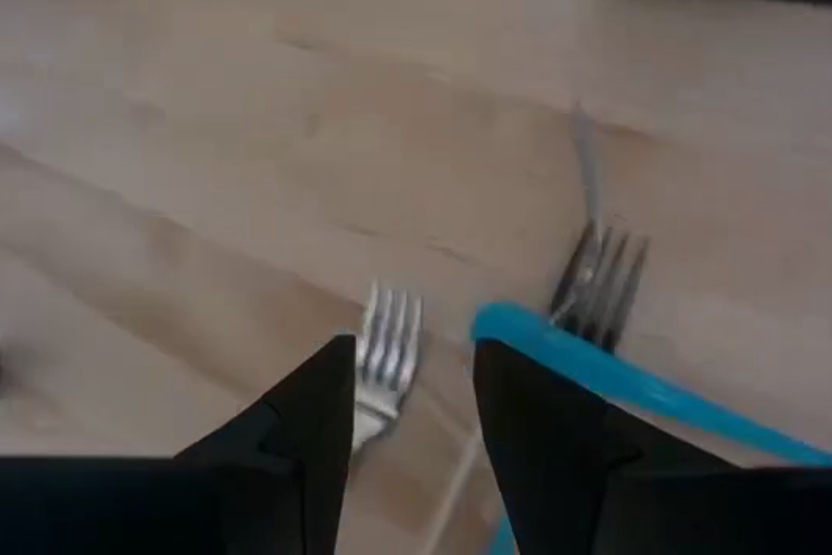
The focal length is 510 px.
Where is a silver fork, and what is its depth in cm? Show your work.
Position in the image: (386, 357)
Edge pixels: (380, 434), (392, 290)
Size in pixels = sqrt((392 - 380)**2 + (434 - 290)**2) = 144 px
Physical size ~ 5.0 cm
Depth = focal length * physical size / size in pixels = 510 * 5.0 / 144 = 17.7 cm
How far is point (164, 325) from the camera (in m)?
0.208
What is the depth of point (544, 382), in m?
0.082
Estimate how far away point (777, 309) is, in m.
0.150
